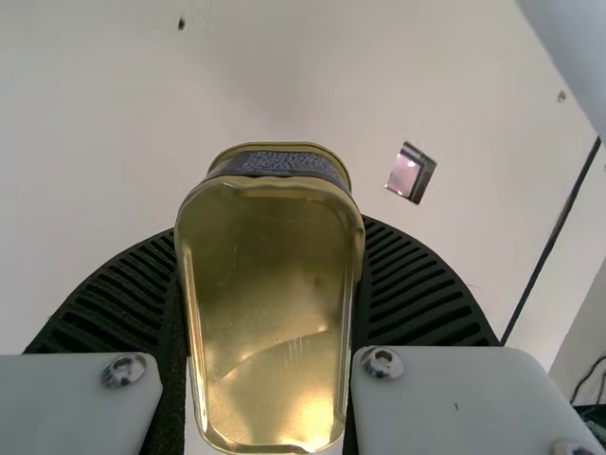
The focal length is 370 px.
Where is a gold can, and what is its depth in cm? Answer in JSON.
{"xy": [259, 407], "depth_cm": 11.3}
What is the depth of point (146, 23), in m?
0.224
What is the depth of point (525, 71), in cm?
45.6
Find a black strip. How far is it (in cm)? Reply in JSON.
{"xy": [573, 194], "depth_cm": 63.1}
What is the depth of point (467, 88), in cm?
40.4
